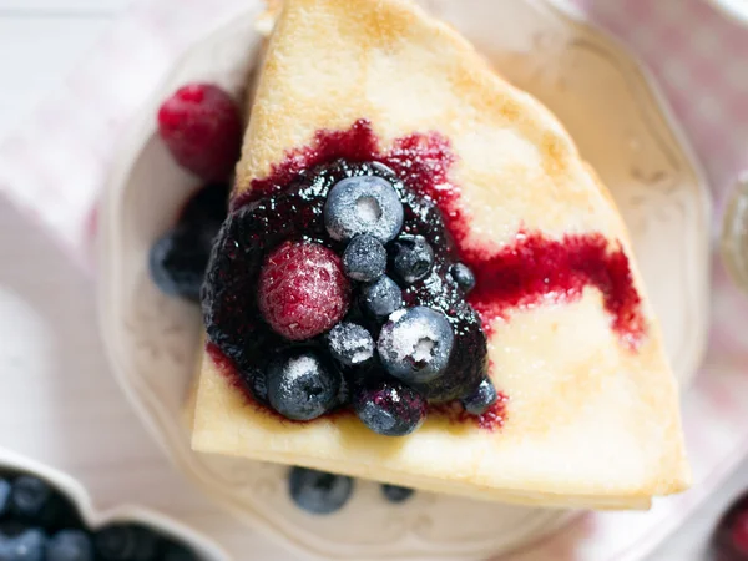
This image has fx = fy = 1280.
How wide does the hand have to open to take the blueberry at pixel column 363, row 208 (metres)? Just about 0.016 m.
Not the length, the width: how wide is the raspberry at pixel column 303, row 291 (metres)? I'd say 0.018 m.
